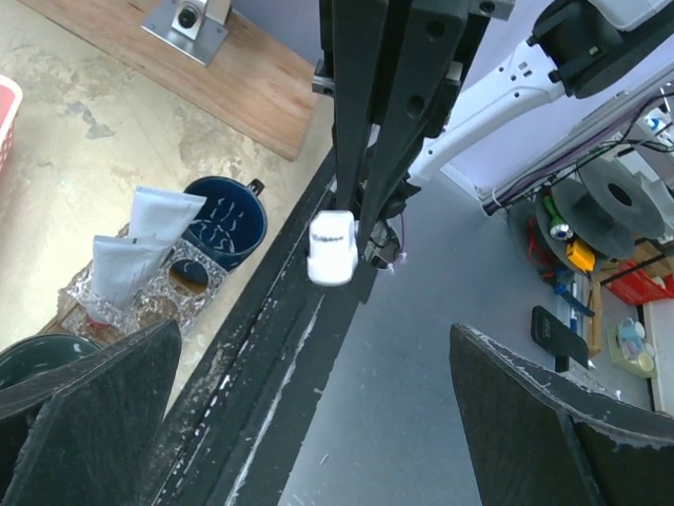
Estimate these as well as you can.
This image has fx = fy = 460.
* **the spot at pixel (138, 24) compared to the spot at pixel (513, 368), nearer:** the spot at pixel (513, 368)
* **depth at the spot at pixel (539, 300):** 0.86 m
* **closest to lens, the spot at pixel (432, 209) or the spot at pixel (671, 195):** the spot at pixel (432, 209)
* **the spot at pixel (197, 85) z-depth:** 0.64 m
